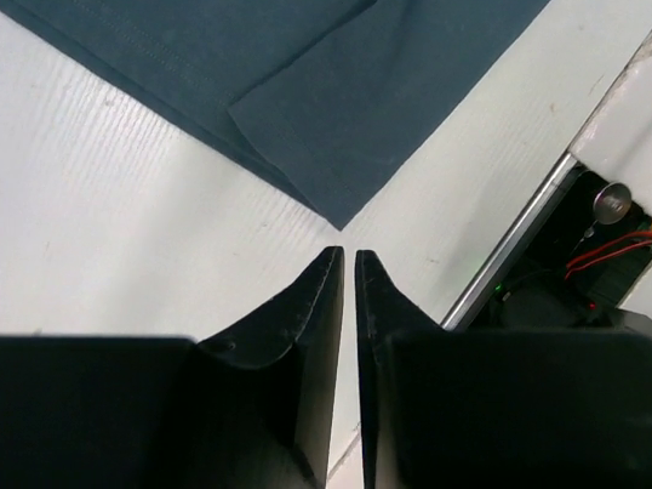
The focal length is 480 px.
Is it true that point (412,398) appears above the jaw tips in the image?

no

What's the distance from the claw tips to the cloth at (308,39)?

14 cm

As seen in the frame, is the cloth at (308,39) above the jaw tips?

yes

